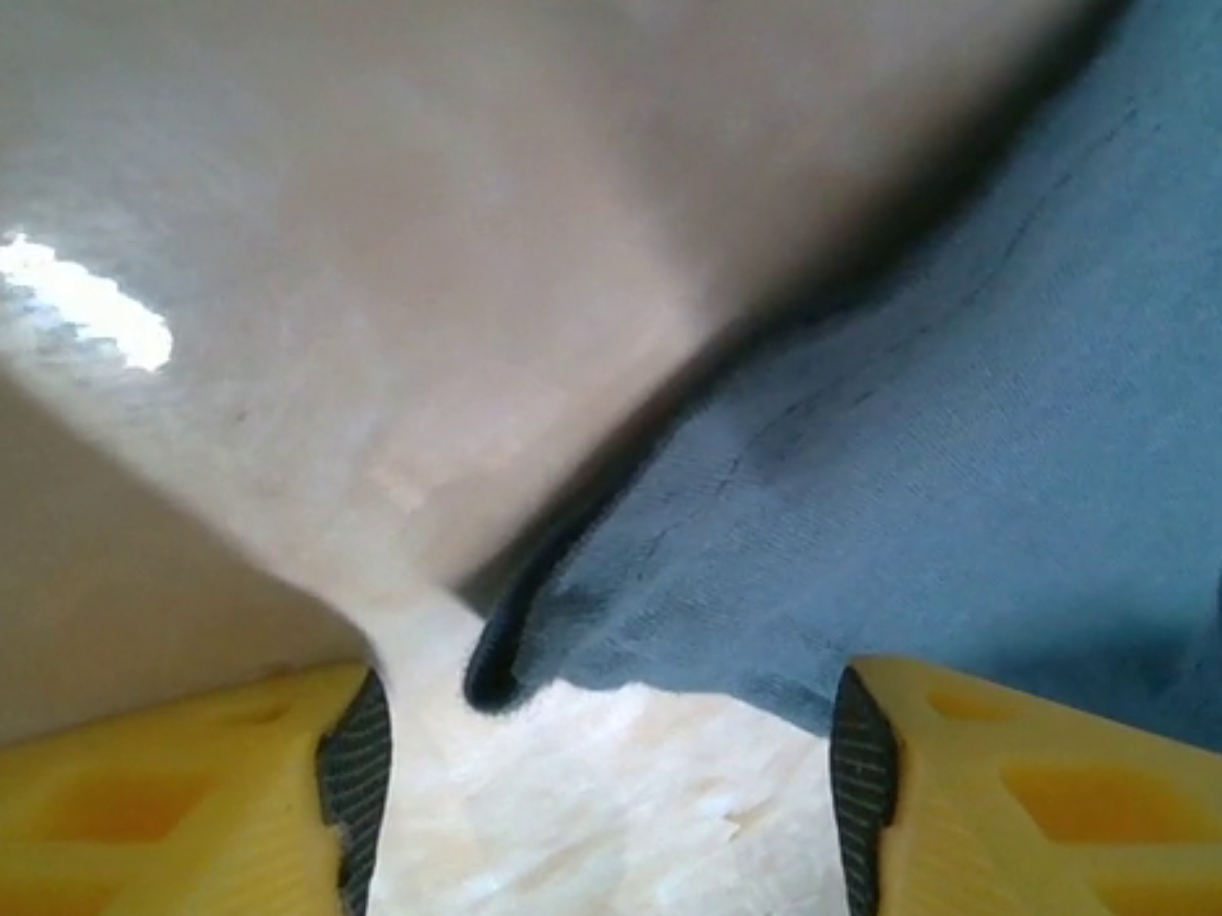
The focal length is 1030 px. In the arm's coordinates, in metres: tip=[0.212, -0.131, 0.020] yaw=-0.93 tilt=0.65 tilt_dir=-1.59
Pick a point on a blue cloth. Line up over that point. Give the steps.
Blue cloth: pixel (1114, 460)
Where the gripper would land: (580, 654)
Error right in the image ≈ 0.073 m
Error up in the image ≈ -0.013 m (measured in the arm's xy plane; from this camera angle, the point appears above the landing spot)
Image right, in the arm's axes = (cos(yaw), sin(yaw)) = (cos(-0.93), sin(-0.93)) = (0.598, -0.802)
Image up, in the arm's axes = (-sin(yaw), cos(yaw)) = (0.802, 0.598)
Move = error right × image right + error up × image up = 0.073 × (0.598, -0.802) + (-0.013) × (0.802, 0.598) = (0.033, -0.066) m
Goal = tip + move = (0.212, -0.131) + (0.033, -0.066) = (0.245, -0.197) m
Distance to move = √(0.033² + (-0.066)²) = 0.074 m
Lined up to begin with (within 0.02 m)? 0.074 ≥ 0.02, so no
